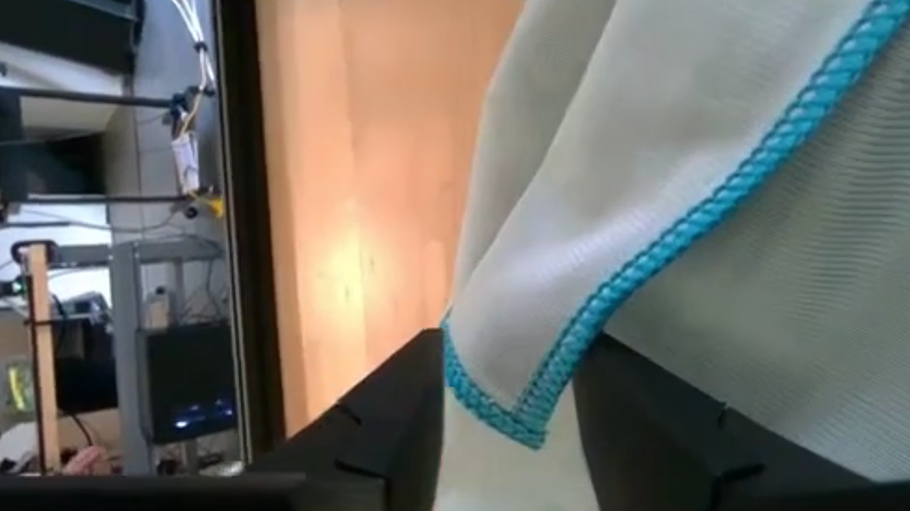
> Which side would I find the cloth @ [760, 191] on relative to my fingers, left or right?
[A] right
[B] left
[A]
